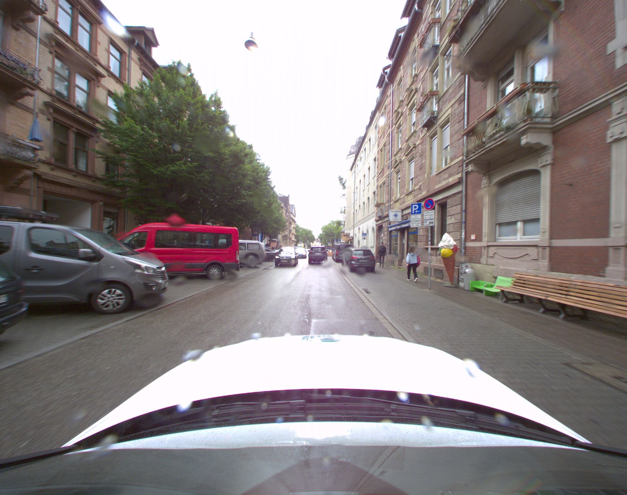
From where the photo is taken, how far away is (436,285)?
919cm

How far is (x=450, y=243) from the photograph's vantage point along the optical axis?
8814 millimetres

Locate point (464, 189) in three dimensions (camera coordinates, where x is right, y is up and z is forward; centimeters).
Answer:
(574, 219, 918)

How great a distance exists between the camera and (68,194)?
13.2 meters

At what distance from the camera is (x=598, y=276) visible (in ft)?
15.5

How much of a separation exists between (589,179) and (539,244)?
1702mm

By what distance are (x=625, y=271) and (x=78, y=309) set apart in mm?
11417

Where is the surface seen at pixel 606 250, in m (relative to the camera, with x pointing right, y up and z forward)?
(5.68, -0.08, 4.63)

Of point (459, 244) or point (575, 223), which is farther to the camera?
point (459, 244)

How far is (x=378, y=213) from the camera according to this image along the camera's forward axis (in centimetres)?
2080

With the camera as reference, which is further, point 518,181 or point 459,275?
point 459,275

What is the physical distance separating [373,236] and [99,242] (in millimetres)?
23257

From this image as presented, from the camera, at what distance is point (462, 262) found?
9081 mm

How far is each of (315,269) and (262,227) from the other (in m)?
24.0

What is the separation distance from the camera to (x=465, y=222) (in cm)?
913

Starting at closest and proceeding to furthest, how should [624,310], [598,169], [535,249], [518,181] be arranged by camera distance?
1. [624,310]
2. [598,169]
3. [535,249]
4. [518,181]

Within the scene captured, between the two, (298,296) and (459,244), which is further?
(459,244)

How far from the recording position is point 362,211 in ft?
105

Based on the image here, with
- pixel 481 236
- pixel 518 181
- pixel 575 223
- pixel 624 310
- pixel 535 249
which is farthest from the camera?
pixel 481 236

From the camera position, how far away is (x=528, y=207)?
261 inches

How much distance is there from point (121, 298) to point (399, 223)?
589 inches

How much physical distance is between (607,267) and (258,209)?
19.2 m

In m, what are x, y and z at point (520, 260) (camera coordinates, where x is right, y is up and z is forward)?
(5.71, -0.39, 6.61)
